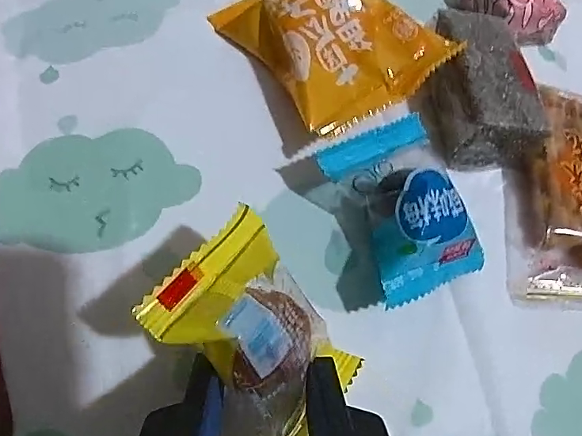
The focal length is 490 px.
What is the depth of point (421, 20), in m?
0.195
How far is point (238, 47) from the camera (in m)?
0.175
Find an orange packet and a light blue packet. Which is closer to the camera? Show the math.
Orange packet: at (345, 53), depth ≈ 15.8 cm
Light blue packet: at (424, 242), depth ≈ 13.1 cm
Compare the depths: 13.1 < 15.8
Answer: light blue packet
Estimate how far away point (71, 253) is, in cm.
14.0
